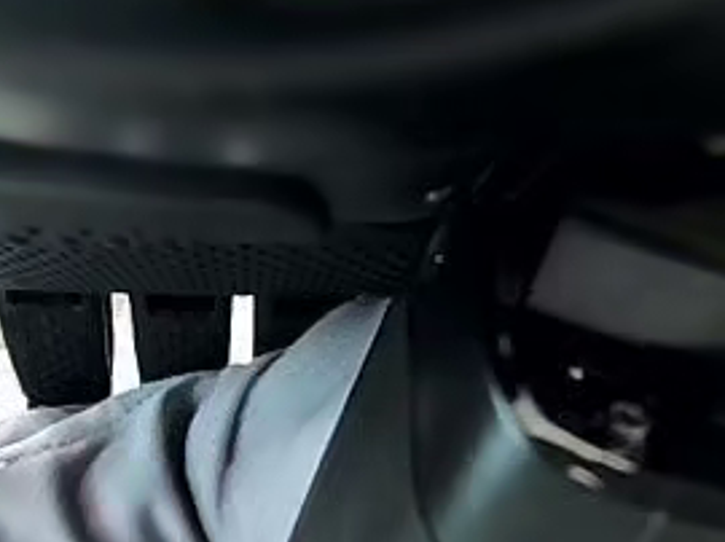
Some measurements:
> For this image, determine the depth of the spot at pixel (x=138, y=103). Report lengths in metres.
0.061 m.
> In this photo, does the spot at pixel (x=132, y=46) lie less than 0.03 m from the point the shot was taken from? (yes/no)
No.
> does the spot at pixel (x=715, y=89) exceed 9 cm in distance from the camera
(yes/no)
No.
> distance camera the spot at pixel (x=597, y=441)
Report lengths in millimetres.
64 mm.
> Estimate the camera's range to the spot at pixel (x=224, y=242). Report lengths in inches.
3.1 in.
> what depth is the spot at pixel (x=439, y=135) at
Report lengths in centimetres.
6.7 cm.
